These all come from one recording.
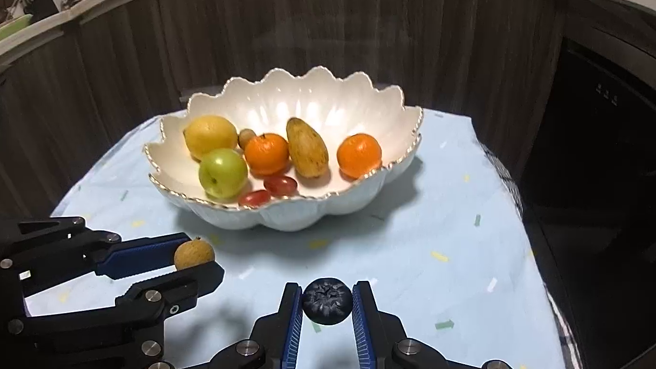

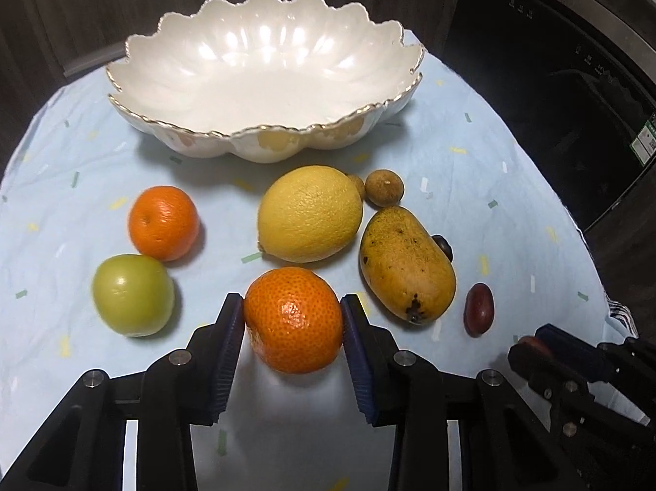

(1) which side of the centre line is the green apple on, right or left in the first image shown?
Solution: left
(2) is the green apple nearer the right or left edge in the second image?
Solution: left
